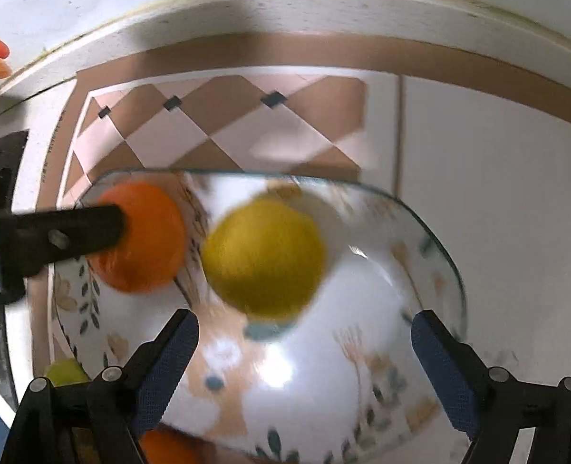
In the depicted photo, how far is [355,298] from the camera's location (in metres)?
0.151

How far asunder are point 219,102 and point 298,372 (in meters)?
0.182

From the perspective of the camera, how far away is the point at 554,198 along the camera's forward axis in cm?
13.5

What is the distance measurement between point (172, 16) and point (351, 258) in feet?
0.715

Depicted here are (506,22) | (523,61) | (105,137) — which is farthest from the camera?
(105,137)

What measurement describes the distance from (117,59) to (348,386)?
0.336 meters

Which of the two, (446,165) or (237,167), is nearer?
(446,165)

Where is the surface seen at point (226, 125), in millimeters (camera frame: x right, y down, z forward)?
(-40, -71, 186)

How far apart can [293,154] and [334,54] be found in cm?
8.1

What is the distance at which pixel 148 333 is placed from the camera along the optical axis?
17.6 cm

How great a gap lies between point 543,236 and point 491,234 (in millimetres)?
45

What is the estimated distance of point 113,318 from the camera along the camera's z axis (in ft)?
0.600

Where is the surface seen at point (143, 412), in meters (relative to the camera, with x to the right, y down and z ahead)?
(-0.040, 0.050, 0.063)

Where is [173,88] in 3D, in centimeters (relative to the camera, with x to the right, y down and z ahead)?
(-9.0, -11.3, 20.0)

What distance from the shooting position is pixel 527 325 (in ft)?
0.436

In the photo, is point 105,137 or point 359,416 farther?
point 105,137

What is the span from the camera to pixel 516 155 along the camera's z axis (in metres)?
0.144

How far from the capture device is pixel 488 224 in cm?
14.6

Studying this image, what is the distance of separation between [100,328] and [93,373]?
0.116 feet

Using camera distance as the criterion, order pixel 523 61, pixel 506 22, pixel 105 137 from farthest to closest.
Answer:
pixel 105 137 → pixel 523 61 → pixel 506 22

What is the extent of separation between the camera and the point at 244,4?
157 mm

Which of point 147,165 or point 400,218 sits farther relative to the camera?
point 147,165

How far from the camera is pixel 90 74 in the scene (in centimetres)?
23.0
